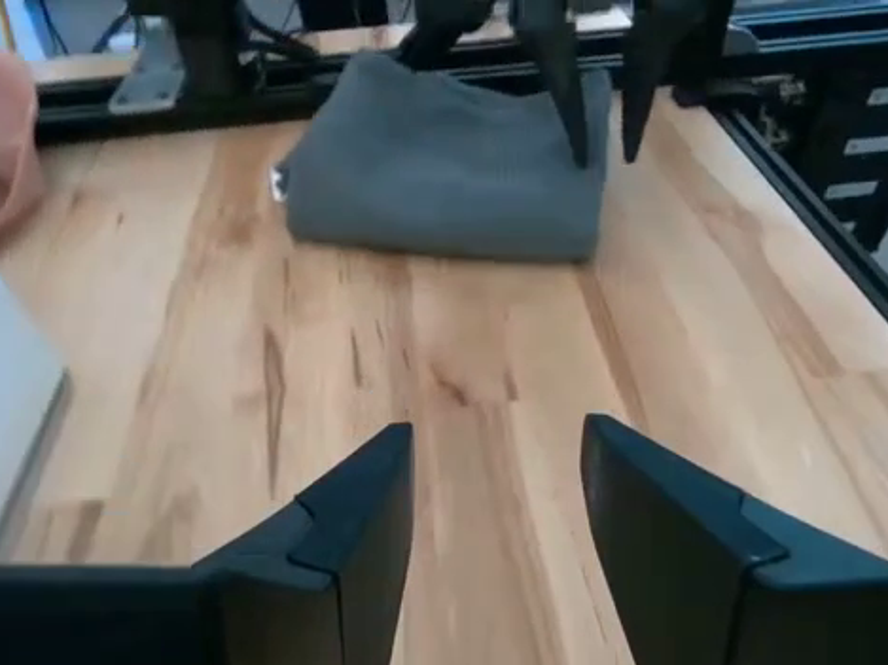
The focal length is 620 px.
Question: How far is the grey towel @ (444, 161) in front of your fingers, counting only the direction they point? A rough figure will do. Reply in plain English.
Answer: 28 cm from the fingertips.

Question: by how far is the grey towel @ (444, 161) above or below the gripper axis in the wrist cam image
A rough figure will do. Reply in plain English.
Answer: Just 3 cm up.

